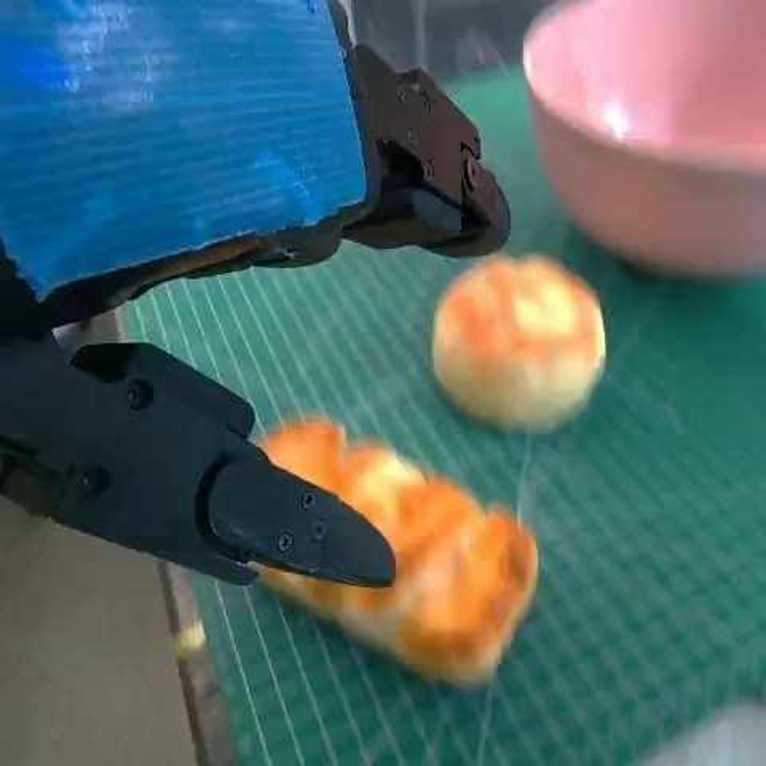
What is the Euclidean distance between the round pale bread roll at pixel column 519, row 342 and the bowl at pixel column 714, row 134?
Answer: 22.9 cm.
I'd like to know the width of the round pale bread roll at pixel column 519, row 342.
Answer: 6.9 cm.
